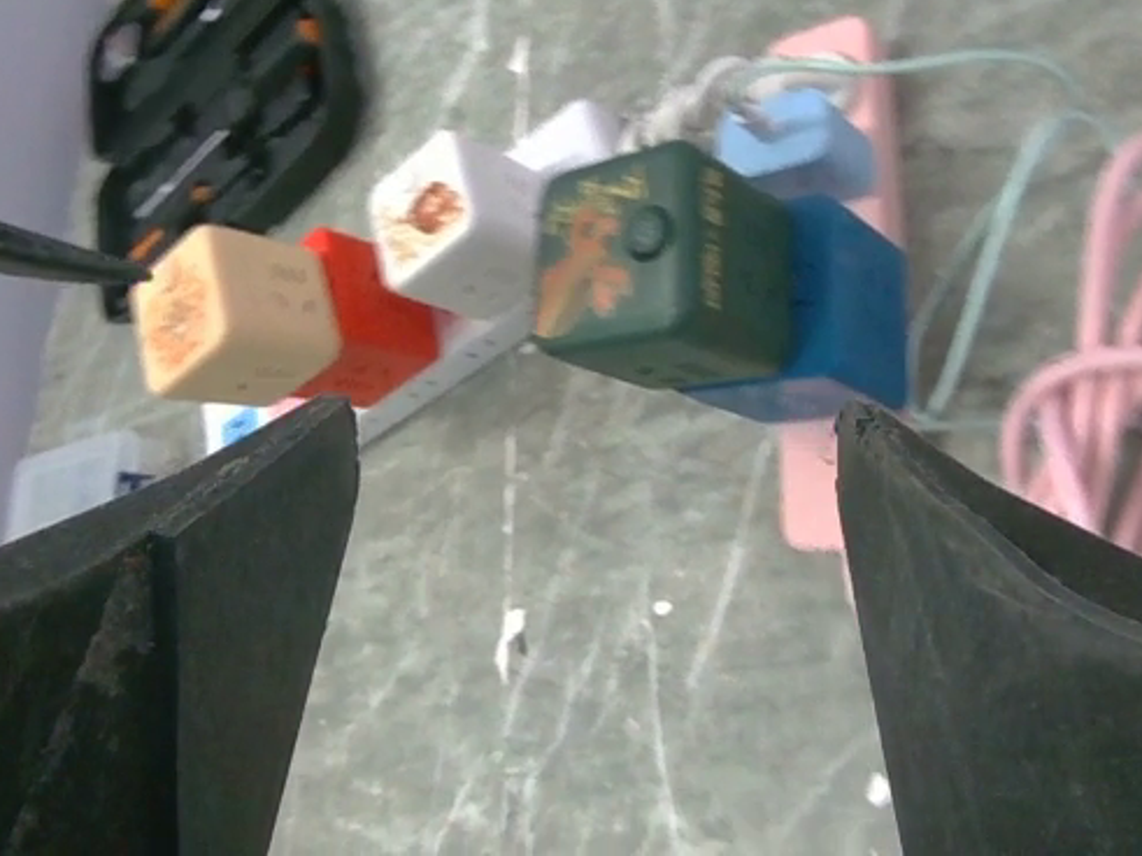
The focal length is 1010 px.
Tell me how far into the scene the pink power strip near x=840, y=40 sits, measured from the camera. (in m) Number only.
0.397
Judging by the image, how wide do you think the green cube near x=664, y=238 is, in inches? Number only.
2.9
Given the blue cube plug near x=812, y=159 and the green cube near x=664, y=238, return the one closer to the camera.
green cube
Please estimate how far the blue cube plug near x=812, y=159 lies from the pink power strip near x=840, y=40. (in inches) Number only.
3.2
